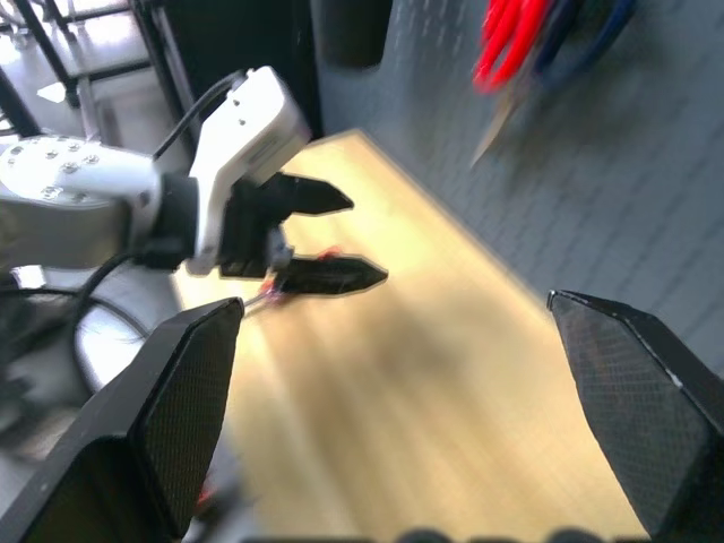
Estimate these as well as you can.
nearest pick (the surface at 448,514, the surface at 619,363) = surface at 619,363
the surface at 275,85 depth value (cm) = 23.2
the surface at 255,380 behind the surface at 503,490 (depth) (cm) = 7.1
